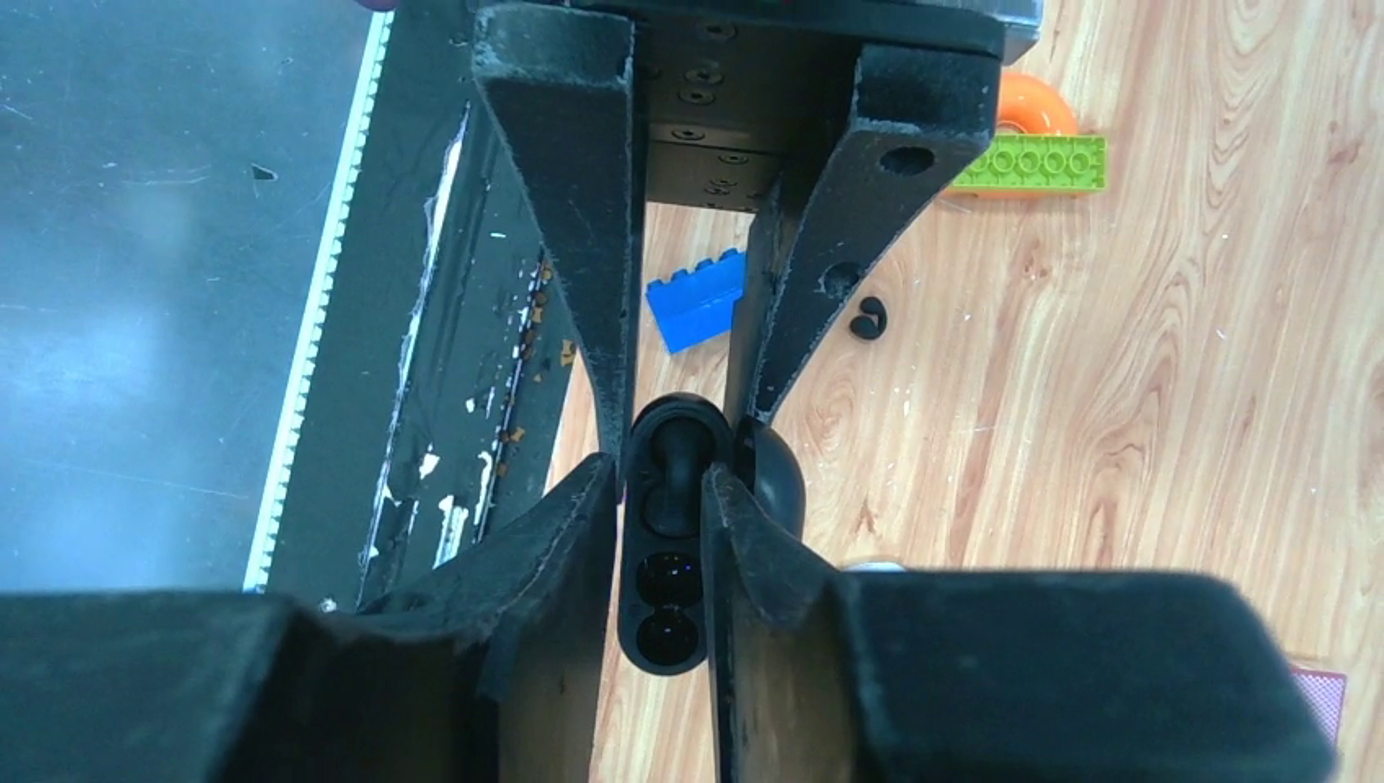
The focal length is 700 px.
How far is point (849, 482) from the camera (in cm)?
44.7
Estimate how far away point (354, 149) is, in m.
0.417
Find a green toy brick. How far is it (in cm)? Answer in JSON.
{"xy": [1045, 163], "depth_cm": 41.5}
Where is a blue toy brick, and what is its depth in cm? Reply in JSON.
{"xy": [689, 300], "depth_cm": 40.4}
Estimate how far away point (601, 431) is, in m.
0.162
